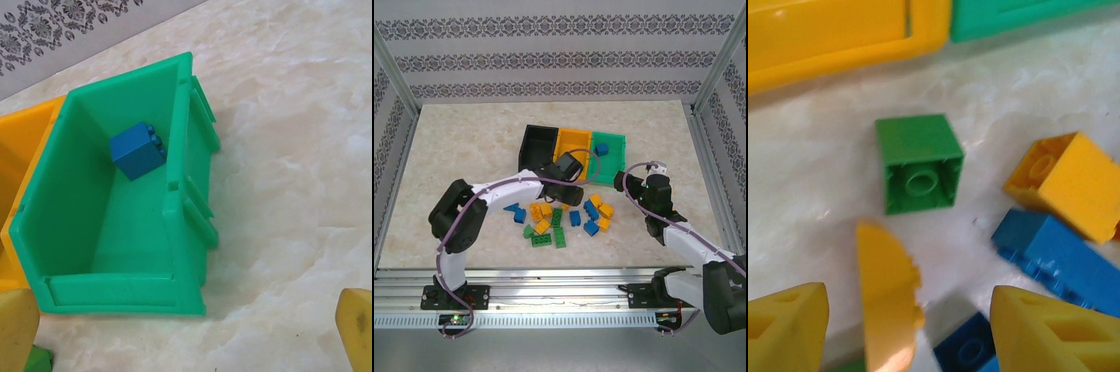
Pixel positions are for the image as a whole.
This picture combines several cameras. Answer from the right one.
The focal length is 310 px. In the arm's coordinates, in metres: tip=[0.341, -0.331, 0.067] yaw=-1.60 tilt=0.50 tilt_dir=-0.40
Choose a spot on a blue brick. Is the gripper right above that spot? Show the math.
Blue brick: at (1071, 263)
Where the gripper would land: (899, 281)
Error right in the picture: about 0.071 m
Error up in the picture: about 0.004 m
Picture right, in the arm's axes = (cos(yaw), sin(yaw)) = (cos(-1.60), sin(-1.60)) = (-0.029, -1.000)
Picture up, in the arm's axes = (-sin(yaw), cos(yaw)) = (1.000, -0.029)
Move = error right * picture right + error up * picture up = 0.071 * (-0.029, -1.000) + 0.004 * (1.000, -0.029) = (0.002, -0.071) m
New position = tip + move = (0.341, -0.331) + (0.002, -0.071) = (0.343, -0.402) m
Distance to move = sqrt(0.002^2 + (-0.071)^2) = 0.071 m
Lined up (within 0.02 m)? 0.071 >= 0.02, so no
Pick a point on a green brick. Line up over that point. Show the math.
Green brick: at (920, 162)
Where the gripper would land: (899, 281)
Error right in the picture: about 0.010 m
Error up in the picture: about 0.044 m
Picture right, in the arm's axes = (cos(yaw), sin(yaw)) = (cos(-1.60), sin(-1.60)) = (-0.029, -1.000)
Picture up, in the arm's axes = (-sin(yaw), cos(yaw)) = (1.000, -0.029)
Move = error right * picture right + error up * picture up = 0.010 * (-0.029, -1.000) + 0.044 * (1.000, -0.029) = (0.044, -0.011) m
New position = tip + move = (0.341, -0.331) + (0.044, -0.011) = (0.385, -0.342) m
Distance to move = sqrt(0.044^2 + (-0.011)^2) = 0.045 m
Lined up before the move (within 0.02 m)? 0.045 >= 0.02, so no
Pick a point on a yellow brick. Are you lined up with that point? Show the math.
Yellow brick: at (1075, 186)
Where the gripper would land: (899, 281)
Error right in the picture: about 0.073 m
Error up in the picture: about 0.035 m
Picture right, in the arm's axes = (cos(yaw), sin(yaw)) = (cos(-1.60), sin(-1.60)) = (-0.029, -1.000)
Picture up, in the arm's axes = (-sin(yaw), cos(yaw)) = (1.000, -0.029)
Move = error right * picture right + error up * picture up = 0.073 * (-0.029, -1.000) + 0.035 * (1.000, -0.029) = (0.033, -0.074) m
New position = tip + move = (0.341, -0.331) + (0.033, -0.074) = (0.374, -0.405) m
Distance to move = sqrt(0.033^2 + (-0.074)^2) = 0.081 m
Lined up (within 0.02 m)? 0.081 >= 0.02, so no
